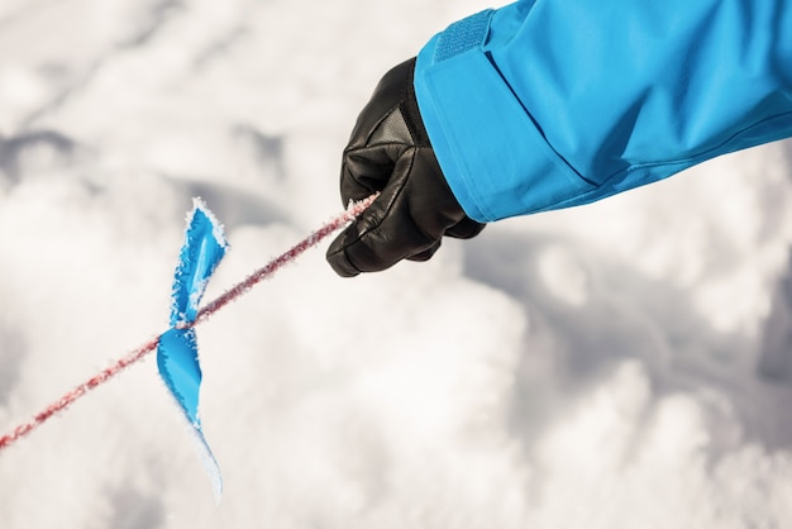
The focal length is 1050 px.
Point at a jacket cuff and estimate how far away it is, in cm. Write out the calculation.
Location: (487, 129)
Edge pixels: (434, 38), (533, 210)
Span in pixels = sqrt((533 - 434)**2 + (210 - 38)**2) = 198 px
Real span ~ 12.2 cm
Depth = focal length * real span / span in pixels = 1050 * 12.2 / 198 = 64.7 cm
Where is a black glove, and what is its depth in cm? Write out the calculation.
Location: (399, 185)
Edge pixels: (394, 263), (396, 66)
Span in pixels = sqrt((396 - 394)**2 + (263 - 66)**2) = 197 px
Real span ~ 13.0 cm
Depth = focal length * real span / span in pixels = 1050 * 13.0 / 197 = 69.3 cm
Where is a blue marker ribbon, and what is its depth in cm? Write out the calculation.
Location: (182, 315)
Edge pixels: (195, 199), (215, 497)
Span in pixels = sqrt((215 - 195)**2 + (497 - 199)**2) = 299 px
Real span ~ 18.3 cm
Depth = focal length * real span / span in pixels = 1050 * 18.3 / 299 = 64.3 cm
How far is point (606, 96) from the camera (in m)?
0.605
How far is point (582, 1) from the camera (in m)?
0.604
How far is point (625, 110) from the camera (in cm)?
60.7
